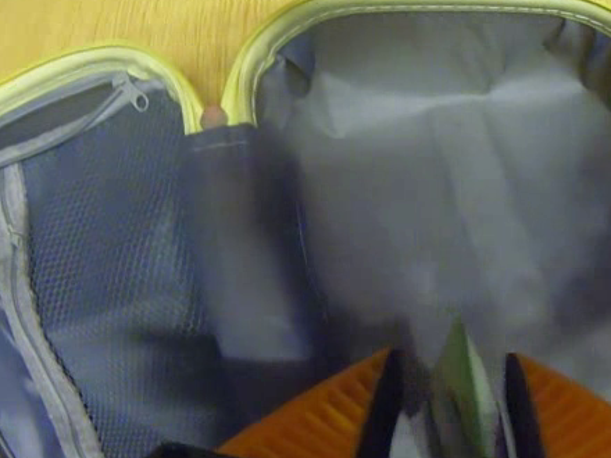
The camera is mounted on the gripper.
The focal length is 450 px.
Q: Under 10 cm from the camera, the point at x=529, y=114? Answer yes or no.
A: no
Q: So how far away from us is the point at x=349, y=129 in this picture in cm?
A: 23.9 cm
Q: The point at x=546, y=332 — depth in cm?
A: 20.4 cm
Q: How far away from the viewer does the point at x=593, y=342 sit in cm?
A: 19.4 cm
